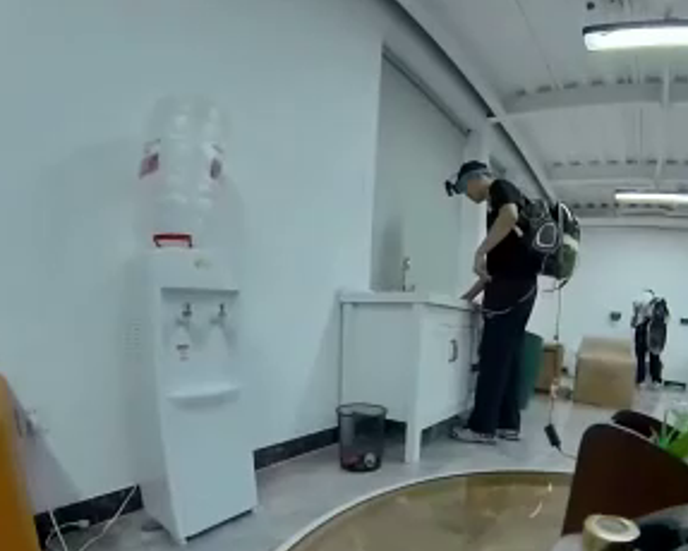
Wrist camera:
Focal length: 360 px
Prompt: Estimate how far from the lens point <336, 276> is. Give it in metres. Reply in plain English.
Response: In this image, the depth of point <336, 276> is roughly 1.99 metres.

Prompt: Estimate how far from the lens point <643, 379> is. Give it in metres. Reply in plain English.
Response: In this image, the depth of point <643, 379> is roughly 4.03 metres.

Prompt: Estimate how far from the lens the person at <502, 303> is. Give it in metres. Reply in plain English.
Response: In this image, the depth of the person at <502, 303> is roughly 1.83 metres.

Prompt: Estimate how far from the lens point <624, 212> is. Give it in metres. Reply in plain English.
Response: In this image, the depth of point <624, 212> is roughly 4.80 metres.

